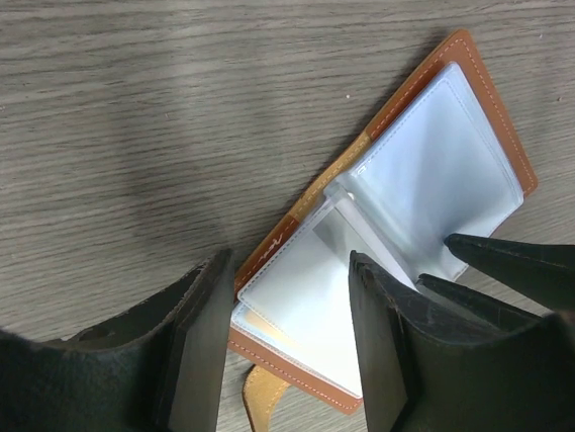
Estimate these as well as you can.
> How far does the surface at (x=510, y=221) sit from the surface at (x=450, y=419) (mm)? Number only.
186
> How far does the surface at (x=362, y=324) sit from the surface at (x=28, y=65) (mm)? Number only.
120
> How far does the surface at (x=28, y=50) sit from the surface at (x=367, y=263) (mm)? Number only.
115
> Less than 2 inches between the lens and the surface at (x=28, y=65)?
Nope.
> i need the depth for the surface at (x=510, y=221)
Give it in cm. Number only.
21.4
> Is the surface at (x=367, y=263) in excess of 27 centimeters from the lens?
Nope.
